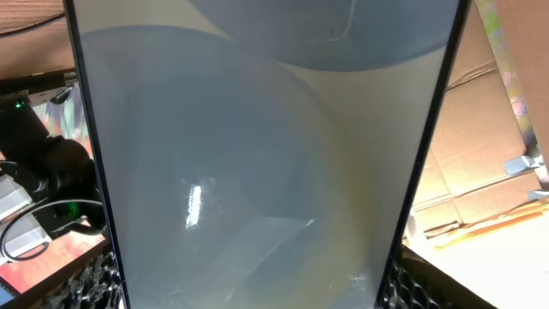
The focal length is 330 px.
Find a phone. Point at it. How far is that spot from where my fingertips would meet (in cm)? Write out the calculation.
Where the fingertips would meet: pixel (255, 256), depth: about 9.5 cm
Phone: pixel (265, 65), depth: about 6.6 cm
Ahead = object depth - fingertip depth = 6.6 - 9.5 = -2.9 cm
Right of the fingertips: about 0.2 cm
Down from the fingertips: about -4.9 cm
Total distance = sqrt(ahead^2 + right^2 + down^2) = sqrt((-2.9)^2 + 0.2^2 + (-4.9)^2) = 5.7 cm
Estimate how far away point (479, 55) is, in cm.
81.2
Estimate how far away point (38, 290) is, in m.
0.064
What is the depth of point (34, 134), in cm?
43.4
